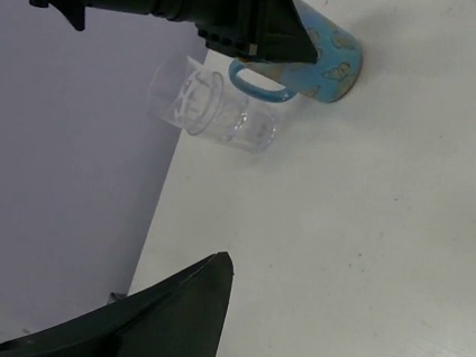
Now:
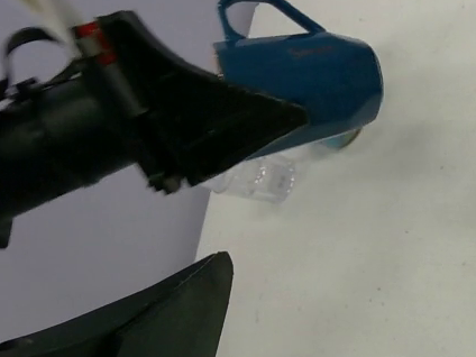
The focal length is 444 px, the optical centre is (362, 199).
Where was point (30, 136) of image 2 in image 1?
moved
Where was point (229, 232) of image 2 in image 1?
[199, 178]
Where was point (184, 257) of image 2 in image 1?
[147, 200]
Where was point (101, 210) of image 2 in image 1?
[57, 138]
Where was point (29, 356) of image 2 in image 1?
on the gripper
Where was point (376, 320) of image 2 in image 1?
[354, 287]
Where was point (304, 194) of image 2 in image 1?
[286, 147]
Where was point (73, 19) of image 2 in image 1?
moved
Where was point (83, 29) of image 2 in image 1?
moved
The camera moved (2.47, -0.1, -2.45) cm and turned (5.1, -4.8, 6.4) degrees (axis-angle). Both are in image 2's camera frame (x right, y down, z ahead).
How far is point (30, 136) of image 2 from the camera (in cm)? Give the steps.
Same point in image 1: it moved, so can't triangulate
Depth by eye ≈ 21.8 cm
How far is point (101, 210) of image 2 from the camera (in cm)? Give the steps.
Same point in image 1: (57, 138)
Lens distortion: small
Corrected for the turn = (57, 138) rotated by (-5.1, 4.8, -6.4) degrees = (108, 210)
Parallax in x = 108 − 101 = 7 px, too small to triangulate
Depth by eye ≈ 73.9 cm
